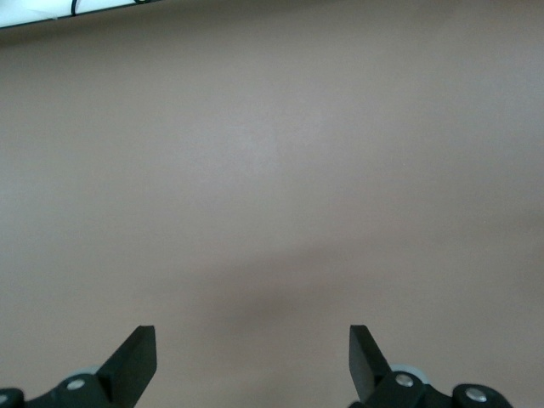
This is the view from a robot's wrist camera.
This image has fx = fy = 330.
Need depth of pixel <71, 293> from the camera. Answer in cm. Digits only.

60.7

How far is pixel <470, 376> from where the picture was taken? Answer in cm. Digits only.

62.0

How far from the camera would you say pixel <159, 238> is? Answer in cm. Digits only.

60.3

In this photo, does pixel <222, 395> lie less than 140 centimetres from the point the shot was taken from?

yes

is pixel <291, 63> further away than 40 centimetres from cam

yes

